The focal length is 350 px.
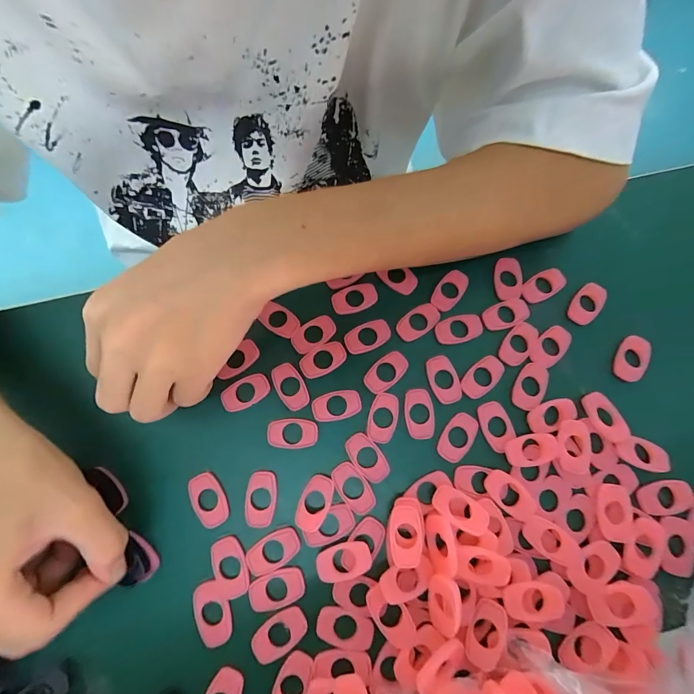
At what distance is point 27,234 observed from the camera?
14.11 inches

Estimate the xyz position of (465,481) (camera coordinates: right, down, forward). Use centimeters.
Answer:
(7.5, 8.5, 21.8)

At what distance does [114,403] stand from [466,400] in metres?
0.210

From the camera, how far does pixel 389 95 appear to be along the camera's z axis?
0.242 m

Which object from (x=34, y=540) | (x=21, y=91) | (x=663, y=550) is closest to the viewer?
(x=34, y=540)

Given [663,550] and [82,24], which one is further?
[663,550]

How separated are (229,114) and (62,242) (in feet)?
0.900

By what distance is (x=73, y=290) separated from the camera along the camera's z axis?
38.3cm

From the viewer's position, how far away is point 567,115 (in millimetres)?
184

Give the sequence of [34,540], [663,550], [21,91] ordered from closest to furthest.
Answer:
[34,540] < [21,91] < [663,550]

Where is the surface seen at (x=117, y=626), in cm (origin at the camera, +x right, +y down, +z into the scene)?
(-13.5, 16.5, 20.4)

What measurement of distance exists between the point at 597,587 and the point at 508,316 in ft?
0.554

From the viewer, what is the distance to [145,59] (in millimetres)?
194

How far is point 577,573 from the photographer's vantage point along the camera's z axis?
20.2cm

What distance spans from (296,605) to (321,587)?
17mm

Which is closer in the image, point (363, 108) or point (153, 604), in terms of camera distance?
point (153, 604)

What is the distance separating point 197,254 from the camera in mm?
168

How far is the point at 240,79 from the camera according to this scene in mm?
220

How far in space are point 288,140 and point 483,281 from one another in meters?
0.169

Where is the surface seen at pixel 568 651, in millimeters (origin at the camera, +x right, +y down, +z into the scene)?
(125, 172, 195)

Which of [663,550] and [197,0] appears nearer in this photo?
[197,0]

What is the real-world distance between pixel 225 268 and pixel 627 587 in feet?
0.917

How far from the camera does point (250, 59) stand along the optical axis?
210mm
